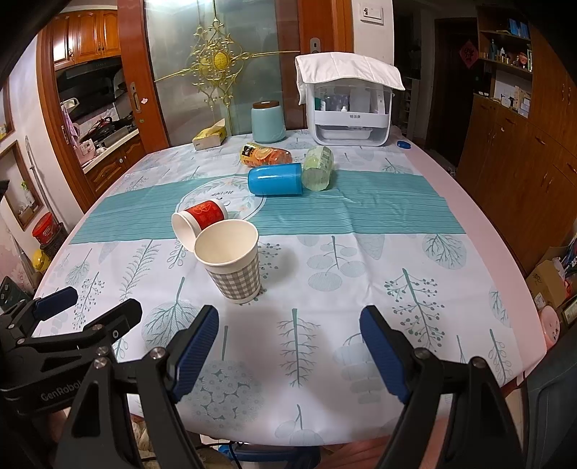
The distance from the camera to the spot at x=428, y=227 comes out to 348 millimeters.
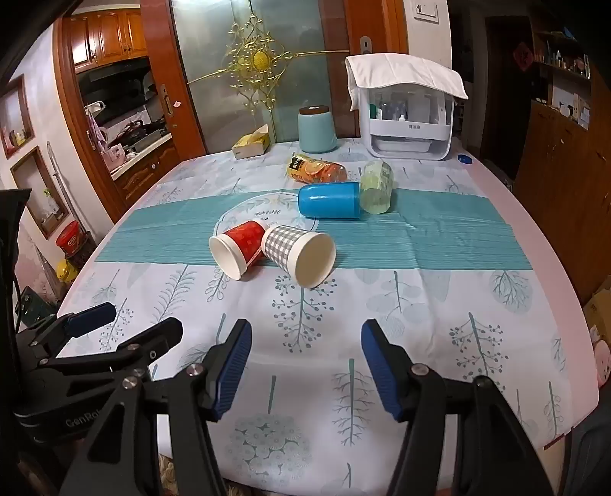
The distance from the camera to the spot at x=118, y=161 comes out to 1094 millimeters.
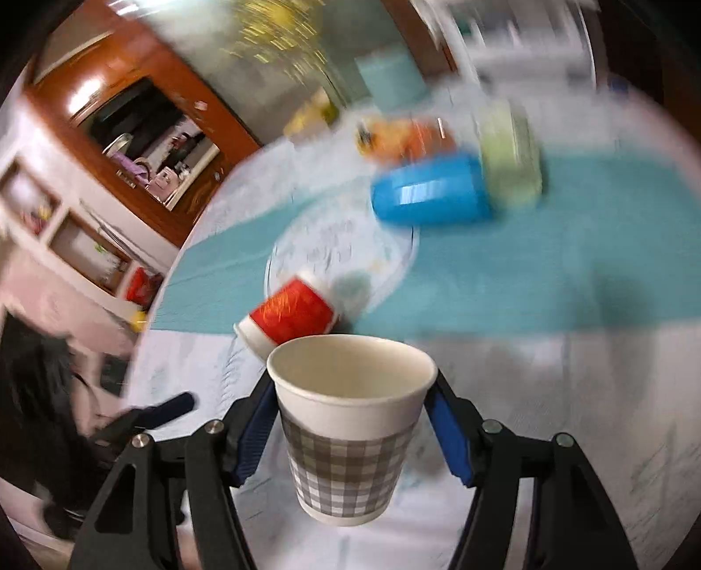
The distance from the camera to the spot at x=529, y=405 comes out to 134 millimeters.
